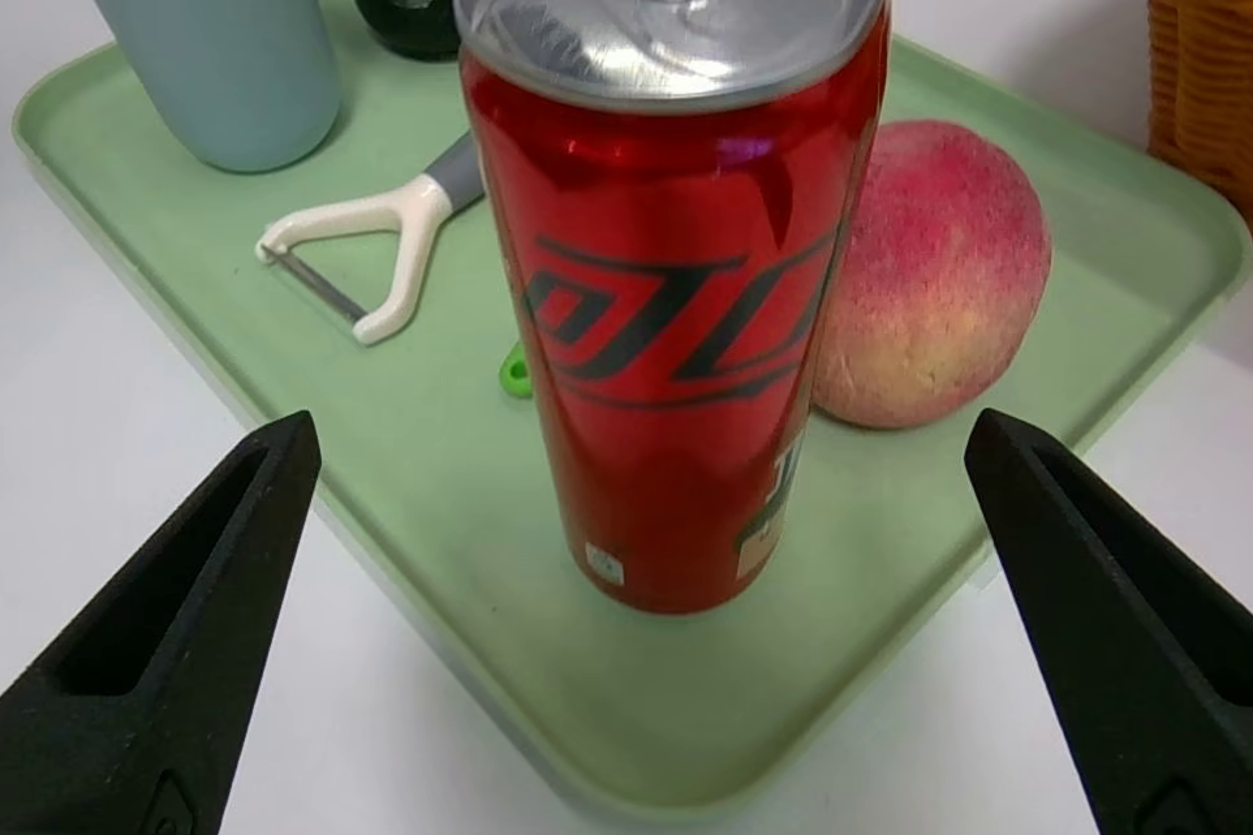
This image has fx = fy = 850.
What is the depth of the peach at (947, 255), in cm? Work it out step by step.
Actual span ~ 7.4 cm
Edge pixels: (895, 427), (983, 138)
Apparent span = sqrt((983 - 895)**2 + (427 - 138)**2) = 302 px
Distance = focal length * actual span / apparent span = 850 * 7.4 / 302 = 20.8 cm
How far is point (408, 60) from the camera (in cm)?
35.3
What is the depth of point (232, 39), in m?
0.271
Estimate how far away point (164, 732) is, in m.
0.077
